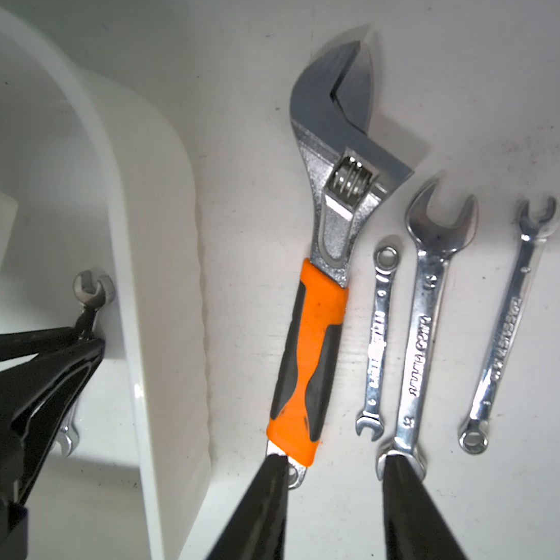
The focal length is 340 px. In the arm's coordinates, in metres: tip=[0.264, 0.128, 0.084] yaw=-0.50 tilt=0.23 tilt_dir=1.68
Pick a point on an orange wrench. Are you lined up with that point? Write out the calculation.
Orange wrench: at (313, 345)
Going straight down, the gripper lands at: (350, 342)
Offset right in the image ≈ -0.015 m
Offset up in the image ≈ 0.005 m
Image right, in the arm's axes = (cos(yaw), sin(yaw)) = (cos(-0.50), sin(-0.50)) = (0.878, -0.479)
Image up, in the arm's axes = (-sin(yaw), cos(yaw)) = (0.479, 0.878)
Move = offset right × image right + offset up × image up = -0.015 × (0.878, -0.479) + 0.005 × (0.479, 0.878) = (-0.011, 0.012) m
Goal = tip + move = (0.264, 0.128) + (-0.011, 0.012) = (0.253, 0.140) m
Length of the move = √((-0.011)² + 0.012²) = 0.016 m
Lined up (within 0.02 m)? 0.016 < 0.02, so yes
